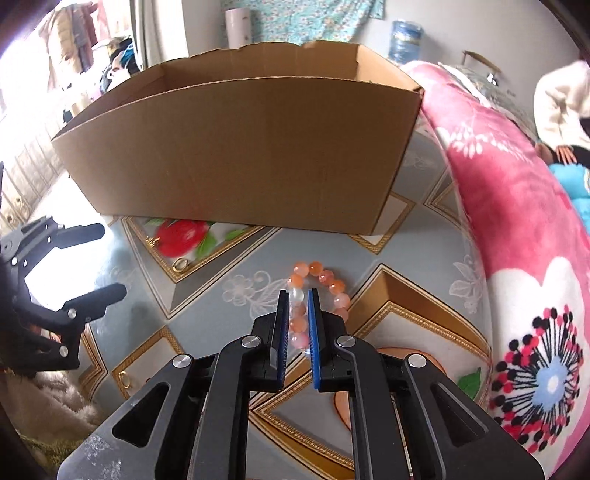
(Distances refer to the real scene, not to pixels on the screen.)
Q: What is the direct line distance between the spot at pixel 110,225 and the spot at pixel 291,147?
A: around 0.209 meters
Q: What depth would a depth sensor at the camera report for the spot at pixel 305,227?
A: around 0.164 meters
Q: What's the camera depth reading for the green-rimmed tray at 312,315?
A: This image doesn't seem to have a green-rimmed tray in it.
